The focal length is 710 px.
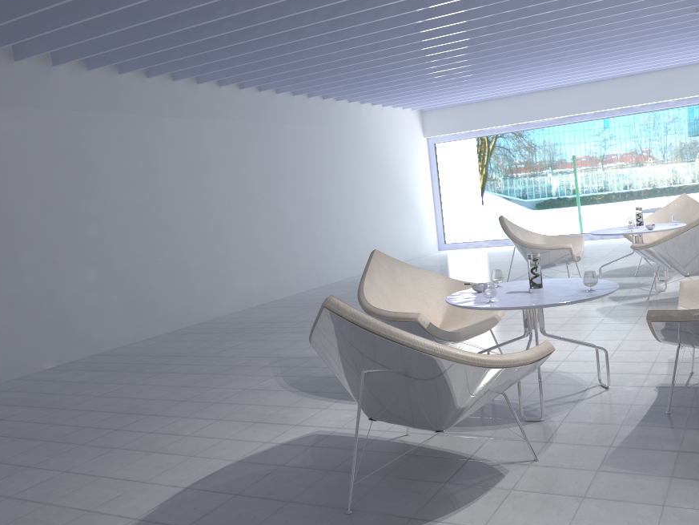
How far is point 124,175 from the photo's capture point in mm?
6626

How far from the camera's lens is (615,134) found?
12427 mm

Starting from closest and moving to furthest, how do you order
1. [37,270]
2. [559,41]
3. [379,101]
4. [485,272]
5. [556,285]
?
[556,285], [37,270], [559,41], [485,272], [379,101]

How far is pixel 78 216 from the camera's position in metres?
6.16

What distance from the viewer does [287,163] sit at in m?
8.84

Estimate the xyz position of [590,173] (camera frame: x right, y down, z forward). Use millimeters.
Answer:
(4363, -1608, 12733)

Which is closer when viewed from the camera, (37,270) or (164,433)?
(164,433)

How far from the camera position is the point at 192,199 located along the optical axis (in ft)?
24.2

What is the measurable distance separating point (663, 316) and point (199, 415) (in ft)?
7.95

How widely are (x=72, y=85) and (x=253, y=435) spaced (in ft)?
13.5

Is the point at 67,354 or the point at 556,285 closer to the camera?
the point at 556,285

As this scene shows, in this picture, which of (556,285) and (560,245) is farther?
(560,245)

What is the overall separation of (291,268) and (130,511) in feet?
20.1

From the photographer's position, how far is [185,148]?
732 centimetres

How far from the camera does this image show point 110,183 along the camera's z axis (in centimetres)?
648

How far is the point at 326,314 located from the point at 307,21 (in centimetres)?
375

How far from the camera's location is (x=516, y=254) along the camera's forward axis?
10459mm

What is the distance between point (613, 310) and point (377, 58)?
11.5 feet

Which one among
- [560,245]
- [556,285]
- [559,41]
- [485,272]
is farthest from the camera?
[485,272]

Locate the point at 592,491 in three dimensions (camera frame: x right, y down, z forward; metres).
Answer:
(0.83, 0.78, 2.38)

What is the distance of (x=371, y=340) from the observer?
2370 millimetres

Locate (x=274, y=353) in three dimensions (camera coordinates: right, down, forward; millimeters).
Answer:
(-565, 681, 5357)

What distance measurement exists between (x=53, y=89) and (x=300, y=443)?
4.24 metres
